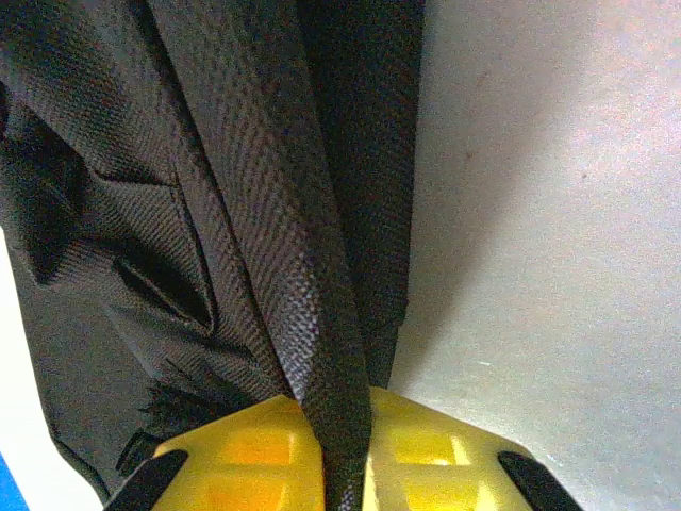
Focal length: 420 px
If you measured straight from the spot at pixel (505, 401) to the spot at pixel (167, 228) with a ruler, what would you get?
=> About 10.3 cm.
am i right that the spot at pixel (167, 228) is further from camera than the spot at pixel (485, 295)
=> Yes.
Tell me how far into the scene the spot at pixel (478, 193) sits, measured from the camera.
=> About 7.6 cm.
Looking at this photo, what's the depth of the spot at pixel (607, 334)?
=> About 6.9 cm.
For the spot at pixel (505, 401) and the spot at pixel (175, 311), which is farther from the camera?
=> The spot at pixel (175, 311).
How far is it from the spot at pixel (485, 295) over to the spot at pixel (607, 334)?
=> About 2.1 cm.
how far between the spot at pixel (478, 193) and the spot at pixel (528, 349)
=> About 3.2 cm.
what is distance of the spot at pixel (528, 349) to the camera
=> About 8.0 cm.
